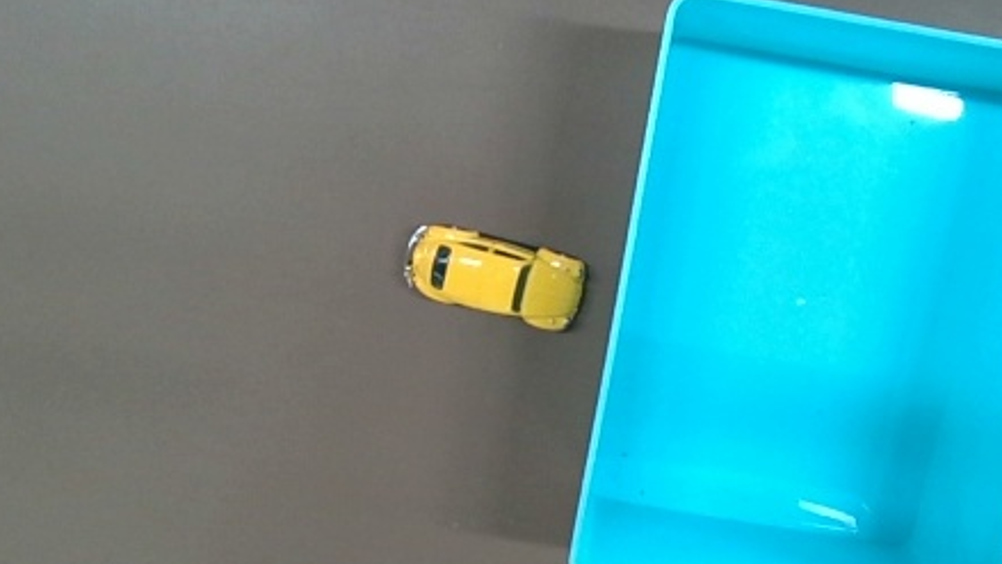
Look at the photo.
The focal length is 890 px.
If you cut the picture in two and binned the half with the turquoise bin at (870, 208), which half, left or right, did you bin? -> right
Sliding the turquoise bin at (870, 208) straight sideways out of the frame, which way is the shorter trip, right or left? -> right
